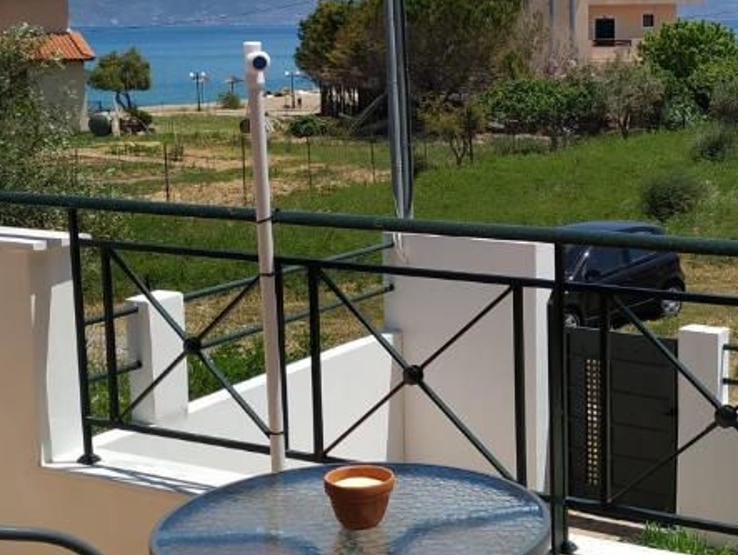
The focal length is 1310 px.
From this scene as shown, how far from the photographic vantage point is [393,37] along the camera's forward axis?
12.2 metres

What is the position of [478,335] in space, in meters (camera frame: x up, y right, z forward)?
(-0.40, 0.75, 8.92)

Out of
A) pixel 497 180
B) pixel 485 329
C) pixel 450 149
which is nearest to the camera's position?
pixel 485 329

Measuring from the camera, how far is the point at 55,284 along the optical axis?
3451 millimetres

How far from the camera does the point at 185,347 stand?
11.6 ft

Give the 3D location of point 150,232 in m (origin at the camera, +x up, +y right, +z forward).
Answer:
(0.67, -3.17, 19.69)

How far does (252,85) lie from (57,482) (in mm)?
1429

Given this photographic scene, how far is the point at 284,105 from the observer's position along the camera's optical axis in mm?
60394

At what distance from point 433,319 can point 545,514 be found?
6647mm

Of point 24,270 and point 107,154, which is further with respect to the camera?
point 107,154

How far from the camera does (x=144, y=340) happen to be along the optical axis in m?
7.52

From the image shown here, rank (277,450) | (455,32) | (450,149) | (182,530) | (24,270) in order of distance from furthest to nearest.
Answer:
(455,32)
(450,149)
(24,270)
(277,450)
(182,530)

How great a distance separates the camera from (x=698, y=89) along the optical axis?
3230cm

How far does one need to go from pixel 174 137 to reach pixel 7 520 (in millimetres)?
37143

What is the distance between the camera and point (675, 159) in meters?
24.3

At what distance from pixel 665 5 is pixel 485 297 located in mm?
48489

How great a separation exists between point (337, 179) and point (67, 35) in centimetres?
1483

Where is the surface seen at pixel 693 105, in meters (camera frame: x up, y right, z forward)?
(4.28, 8.09, 31.81)

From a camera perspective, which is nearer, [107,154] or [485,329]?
[485,329]

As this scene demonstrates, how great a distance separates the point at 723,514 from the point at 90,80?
180 feet

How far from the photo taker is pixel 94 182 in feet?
44.3

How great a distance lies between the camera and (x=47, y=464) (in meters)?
3.50

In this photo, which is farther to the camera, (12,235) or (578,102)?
(578,102)
